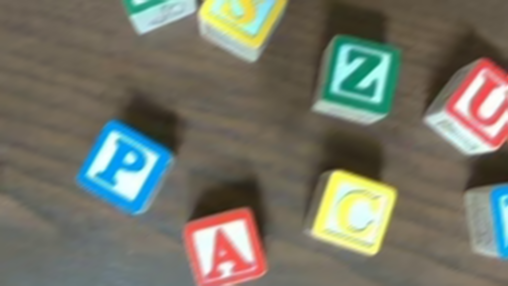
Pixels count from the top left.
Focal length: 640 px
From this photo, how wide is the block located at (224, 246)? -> around 0.031 meters
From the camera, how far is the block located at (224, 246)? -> around 0.265 meters
